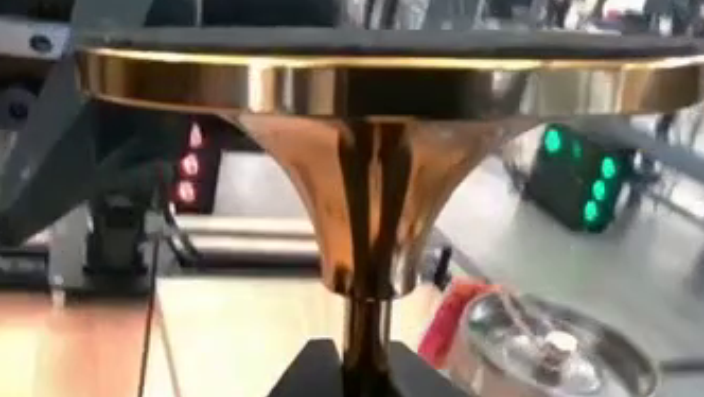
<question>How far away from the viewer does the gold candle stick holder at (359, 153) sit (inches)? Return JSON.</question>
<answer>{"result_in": 3.2}</answer>
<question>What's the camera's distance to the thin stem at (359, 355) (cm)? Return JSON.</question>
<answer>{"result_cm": 9.4}</answer>
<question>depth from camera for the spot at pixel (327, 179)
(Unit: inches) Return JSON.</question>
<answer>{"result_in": 3.4}</answer>
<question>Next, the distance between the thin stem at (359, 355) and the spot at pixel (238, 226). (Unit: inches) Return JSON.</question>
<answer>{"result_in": 28.6}</answer>
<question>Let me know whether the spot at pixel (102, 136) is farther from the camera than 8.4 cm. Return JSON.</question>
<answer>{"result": true}</answer>
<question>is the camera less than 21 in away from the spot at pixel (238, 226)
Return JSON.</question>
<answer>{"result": false}</answer>
